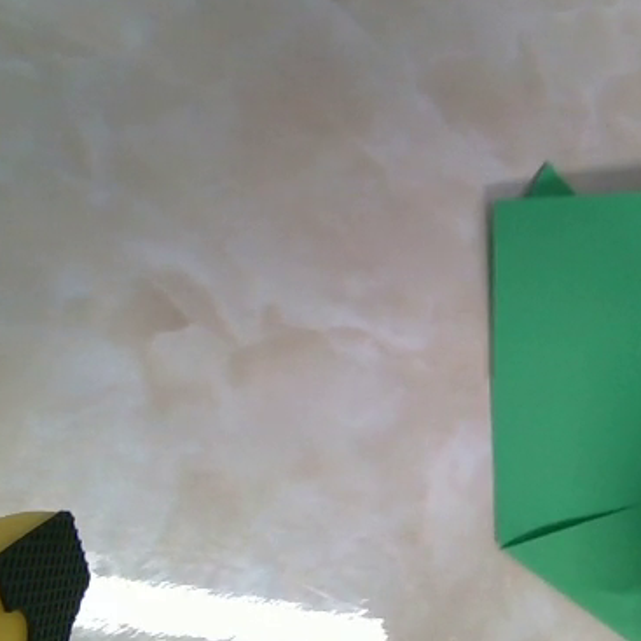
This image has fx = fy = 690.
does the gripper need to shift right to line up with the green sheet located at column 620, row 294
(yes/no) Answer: Yes
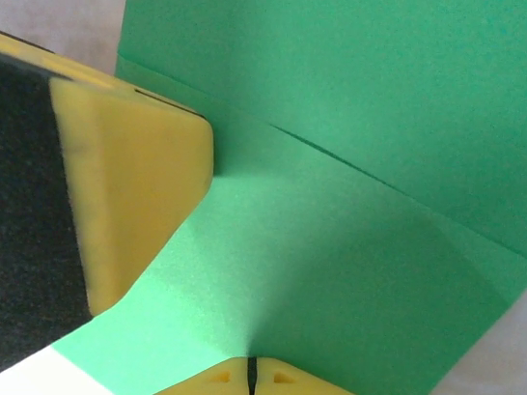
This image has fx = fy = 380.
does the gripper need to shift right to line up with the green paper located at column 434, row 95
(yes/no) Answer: Yes
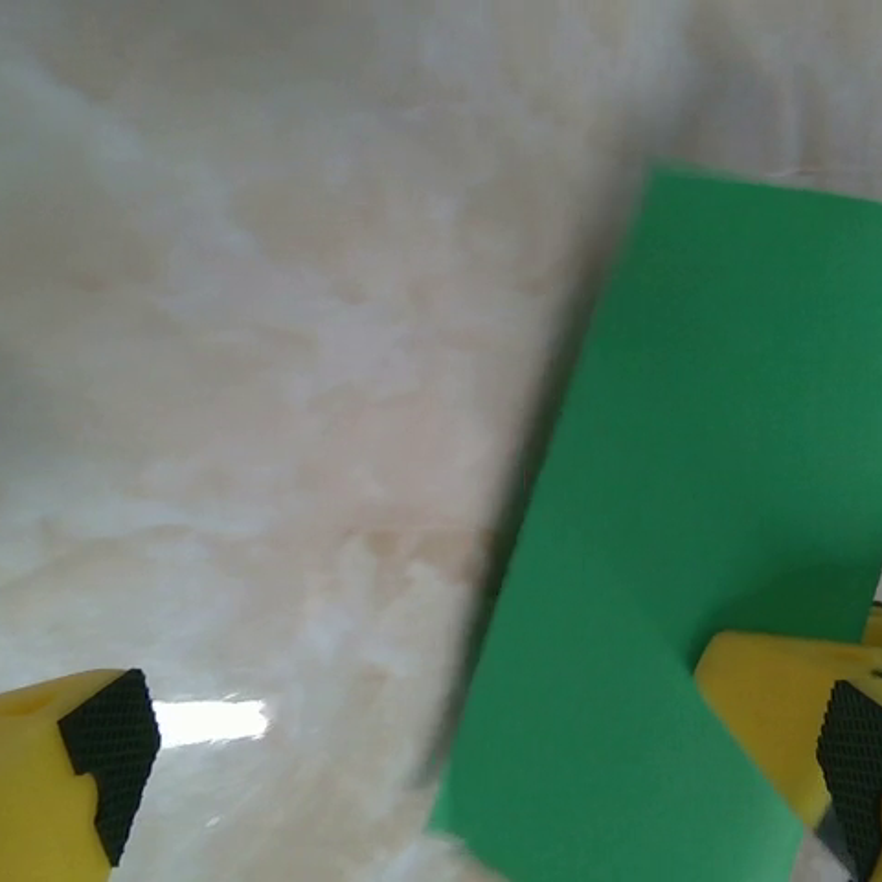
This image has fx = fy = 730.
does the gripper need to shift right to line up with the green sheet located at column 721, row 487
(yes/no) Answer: Yes
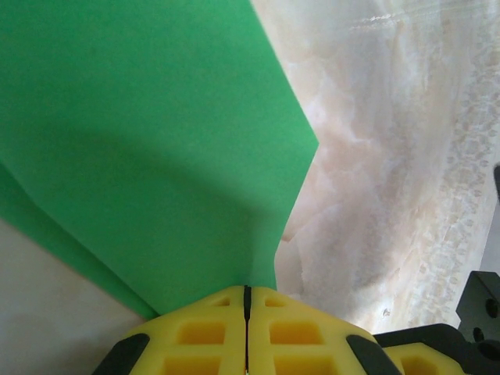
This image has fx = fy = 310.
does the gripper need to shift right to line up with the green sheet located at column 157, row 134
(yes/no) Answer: No
